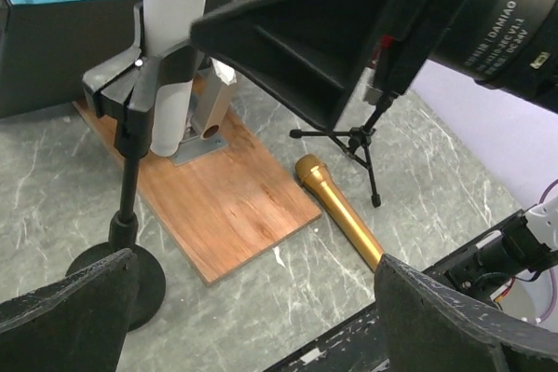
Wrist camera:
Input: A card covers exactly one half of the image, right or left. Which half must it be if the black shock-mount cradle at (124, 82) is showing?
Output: Right
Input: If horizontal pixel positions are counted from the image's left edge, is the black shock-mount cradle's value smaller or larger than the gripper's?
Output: Smaller
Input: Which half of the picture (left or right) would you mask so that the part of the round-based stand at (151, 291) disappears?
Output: Left
